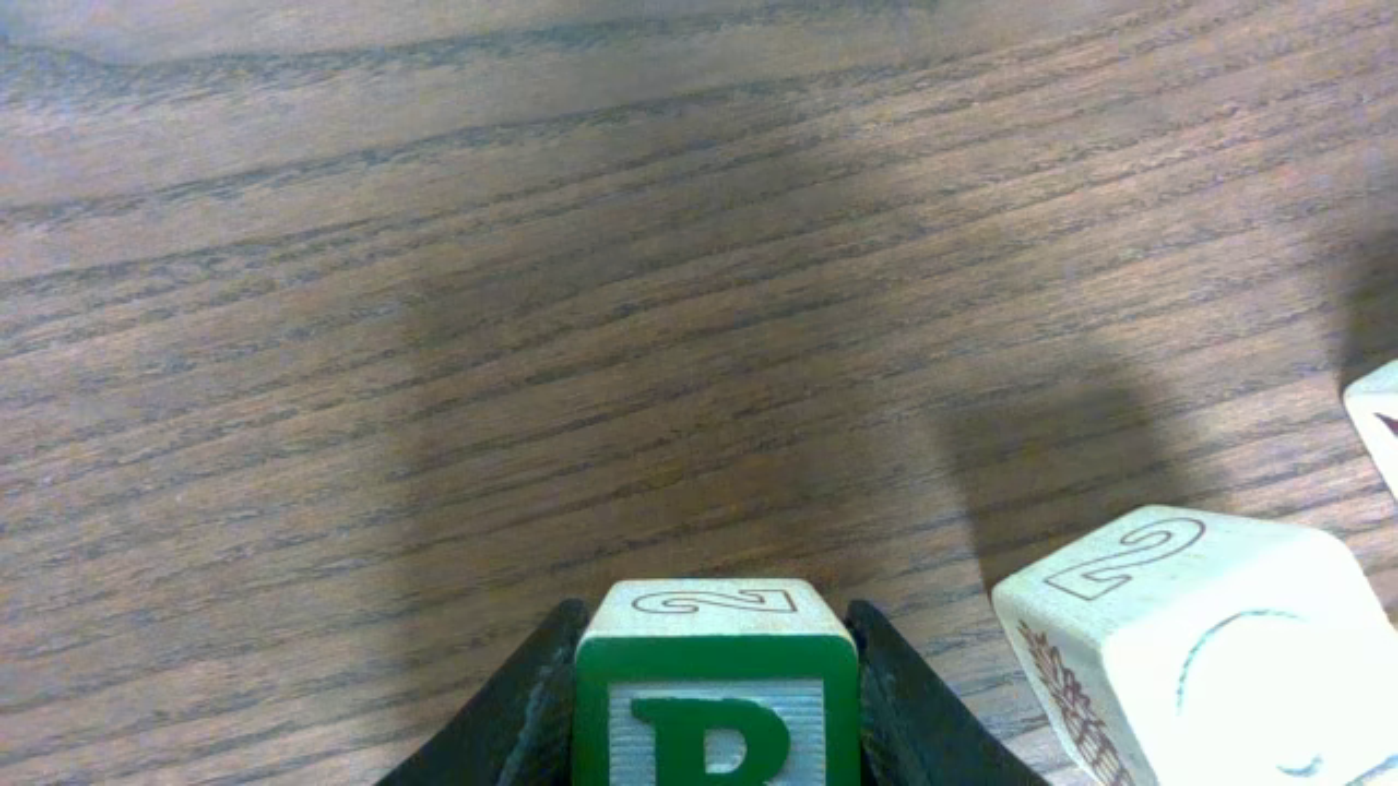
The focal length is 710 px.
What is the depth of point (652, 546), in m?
0.104
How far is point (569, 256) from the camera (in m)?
0.107
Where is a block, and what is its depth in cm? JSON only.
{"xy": [715, 658], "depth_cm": 7.1}
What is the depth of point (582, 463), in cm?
10.5
